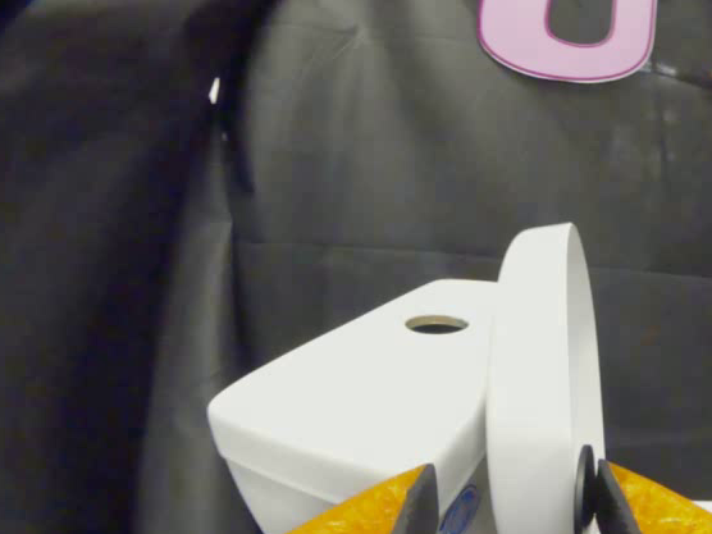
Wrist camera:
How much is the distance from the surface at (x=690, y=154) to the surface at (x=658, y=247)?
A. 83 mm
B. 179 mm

B. 179 mm

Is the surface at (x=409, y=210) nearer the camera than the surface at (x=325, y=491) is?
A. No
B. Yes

A. No

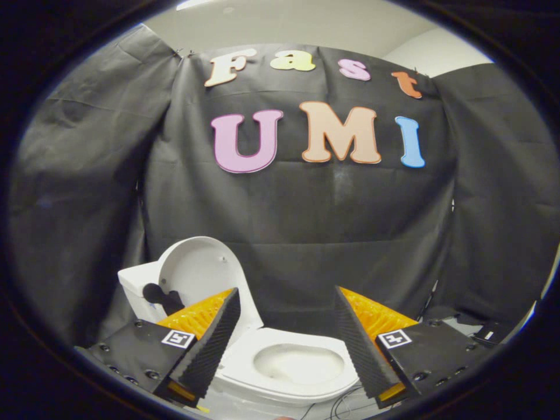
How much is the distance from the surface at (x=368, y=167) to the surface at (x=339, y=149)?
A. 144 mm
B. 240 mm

A. 144 mm

